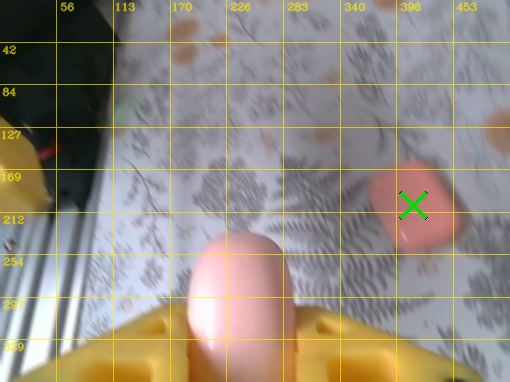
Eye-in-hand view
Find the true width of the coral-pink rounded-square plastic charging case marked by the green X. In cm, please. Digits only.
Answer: 4.4
